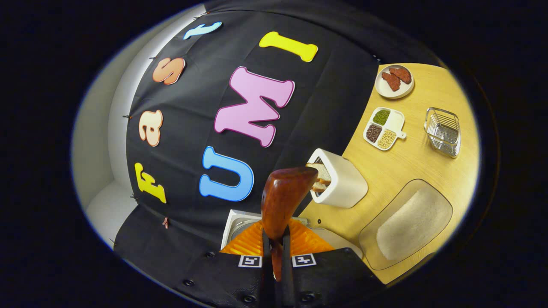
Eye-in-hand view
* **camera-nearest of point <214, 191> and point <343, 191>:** Point <343, 191>
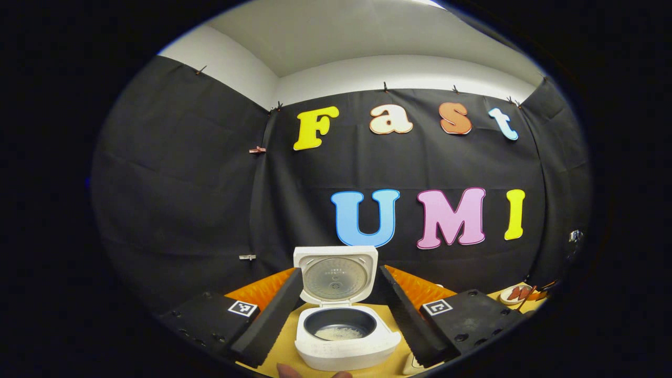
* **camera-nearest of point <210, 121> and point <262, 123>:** Point <210, 121>
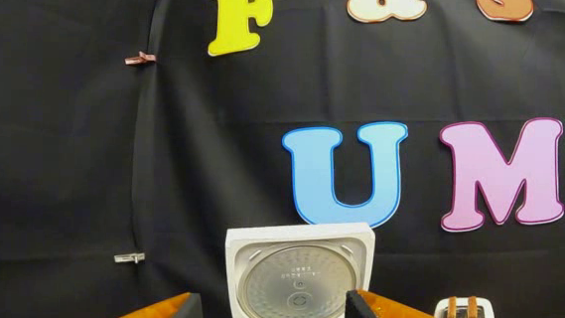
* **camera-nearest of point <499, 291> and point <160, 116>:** Point <499, 291>
